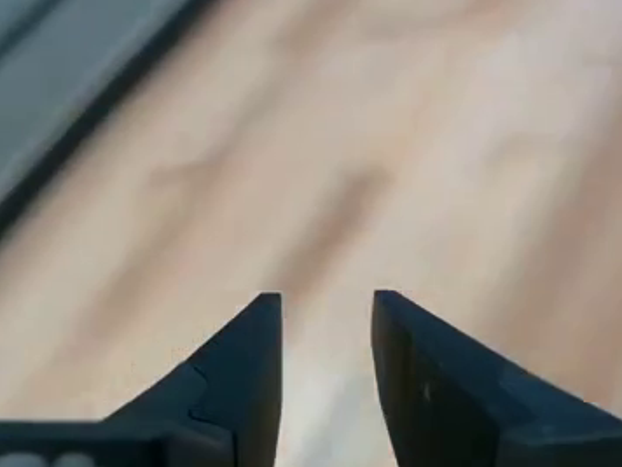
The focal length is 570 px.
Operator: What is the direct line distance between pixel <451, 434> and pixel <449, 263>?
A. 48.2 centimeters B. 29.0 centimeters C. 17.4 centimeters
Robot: B
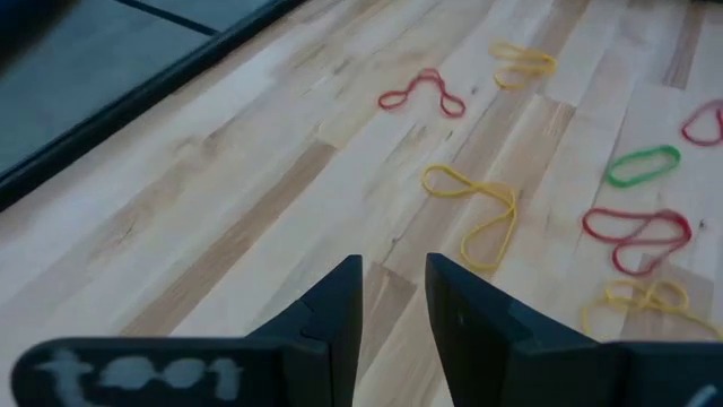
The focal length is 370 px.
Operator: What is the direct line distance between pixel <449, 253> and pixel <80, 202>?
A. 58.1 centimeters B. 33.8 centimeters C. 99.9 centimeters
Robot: B
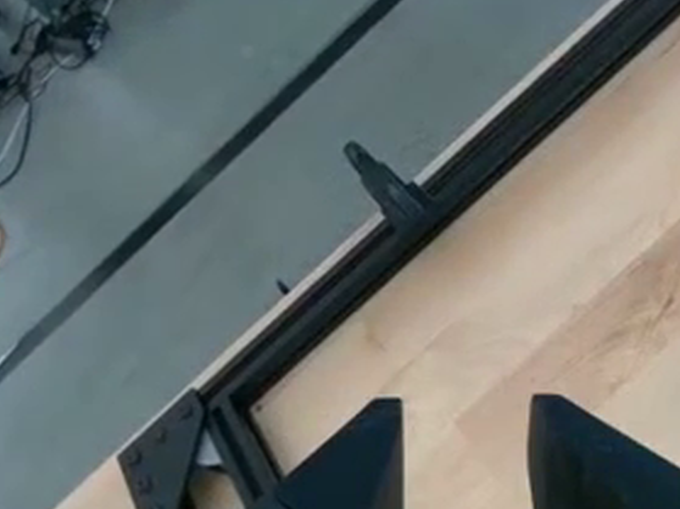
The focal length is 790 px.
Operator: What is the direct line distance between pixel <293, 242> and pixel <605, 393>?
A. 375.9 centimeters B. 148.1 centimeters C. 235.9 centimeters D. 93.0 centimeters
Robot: B
